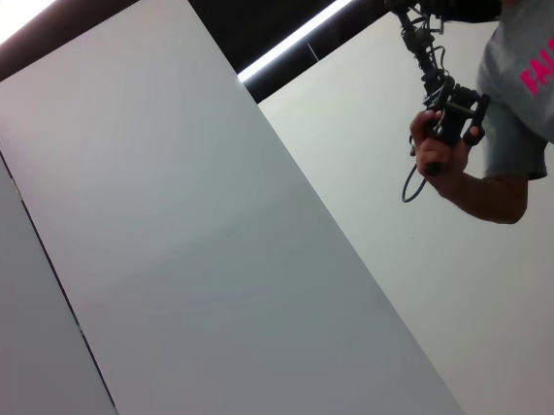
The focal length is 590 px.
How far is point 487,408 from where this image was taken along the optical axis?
7.828ft

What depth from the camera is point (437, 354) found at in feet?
8.471

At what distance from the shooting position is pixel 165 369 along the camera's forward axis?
0.896 metres

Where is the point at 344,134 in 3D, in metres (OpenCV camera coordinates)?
(0.368, -0.398, 3.225)

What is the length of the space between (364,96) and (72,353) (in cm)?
262.7

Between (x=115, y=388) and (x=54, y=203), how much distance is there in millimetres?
334

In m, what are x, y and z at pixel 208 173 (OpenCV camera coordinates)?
(-0.114, -0.057, 0.971)

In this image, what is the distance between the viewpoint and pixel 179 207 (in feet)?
3.160

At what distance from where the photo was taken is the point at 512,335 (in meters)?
2.456

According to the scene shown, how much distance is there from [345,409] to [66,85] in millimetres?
732

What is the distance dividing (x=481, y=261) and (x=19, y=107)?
2117 millimetres

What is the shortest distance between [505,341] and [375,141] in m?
1.188

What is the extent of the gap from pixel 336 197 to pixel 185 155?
7.173 feet

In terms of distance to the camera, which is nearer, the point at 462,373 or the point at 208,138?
the point at 208,138

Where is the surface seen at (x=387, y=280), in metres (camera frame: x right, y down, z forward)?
(0.524, 0.348, 2.825)

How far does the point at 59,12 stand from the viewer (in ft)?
10.827

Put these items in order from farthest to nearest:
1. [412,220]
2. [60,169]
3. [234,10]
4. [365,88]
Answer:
[234,10], [365,88], [412,220], [60,169]

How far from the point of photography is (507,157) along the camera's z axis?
1.105 m

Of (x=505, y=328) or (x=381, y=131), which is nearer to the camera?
(x=505, y=328)

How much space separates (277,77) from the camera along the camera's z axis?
4460 mm

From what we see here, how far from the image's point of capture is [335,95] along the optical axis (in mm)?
3360

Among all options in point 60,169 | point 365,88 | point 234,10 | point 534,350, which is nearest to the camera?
point 60,169

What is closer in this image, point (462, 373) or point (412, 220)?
point (462, 373)
